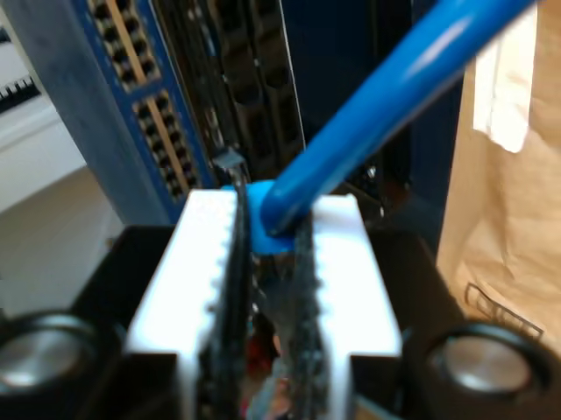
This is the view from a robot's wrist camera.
Input: Which object, the spot at (419, 171) or the spot at (167, 201), has more distance to the camera?
Output: The spot at (419, 171).
Input: camera to the spot at (402, 204) distance pls
No need to be exact.
Output: 65 centimetres.
Input: Checking: how far is the spot at (524, 132) from my camera right now? No need to be exact.
Output: 40 centimetres.
Input: What's the distance to the spot at (459, 87) from the camera position? No need to be exact.
Output: 48 centimetres.
Input: At what distance from the camera does the spot at (498, 236) appear? No need to be exact.
Output: 48 centimetres.
Input: how far away is the spot at (402, 204) from the spot at (504, 164)
No need to be exact.
Output: 22 centimetres.
